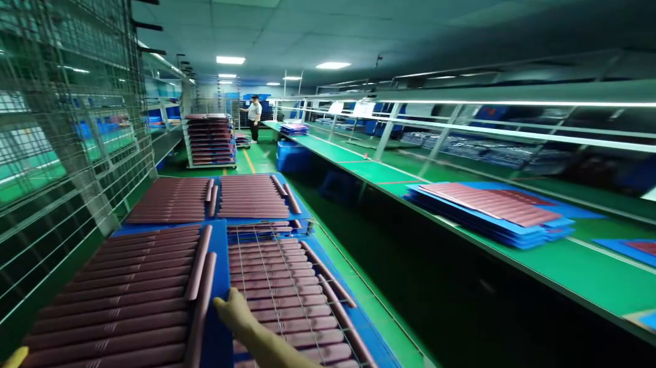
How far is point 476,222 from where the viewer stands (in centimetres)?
128.4

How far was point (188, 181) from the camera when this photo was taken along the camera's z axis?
88.1 centimetres

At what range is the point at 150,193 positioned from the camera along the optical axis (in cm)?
72.1

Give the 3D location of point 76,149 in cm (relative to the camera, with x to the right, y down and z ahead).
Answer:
(-60.2, -10.5, 29.3)

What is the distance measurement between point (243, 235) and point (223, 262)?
0.890 ft

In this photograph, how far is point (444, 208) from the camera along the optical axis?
136.4 centimetres

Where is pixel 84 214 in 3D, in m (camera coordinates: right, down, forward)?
(-0.626, 0.124, 0.348)

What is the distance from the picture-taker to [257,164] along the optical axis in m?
3.91

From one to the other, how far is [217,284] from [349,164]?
1.80 meters

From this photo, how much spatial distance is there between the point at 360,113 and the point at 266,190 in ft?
5.42

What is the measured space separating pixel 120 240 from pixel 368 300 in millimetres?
1505

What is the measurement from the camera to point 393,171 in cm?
202.7

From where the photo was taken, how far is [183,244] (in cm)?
49.3

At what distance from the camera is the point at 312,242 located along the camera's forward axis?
30.46 inches

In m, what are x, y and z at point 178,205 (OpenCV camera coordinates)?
(-0.610, 0.133, 0.687)

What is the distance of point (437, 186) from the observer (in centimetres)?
161.8
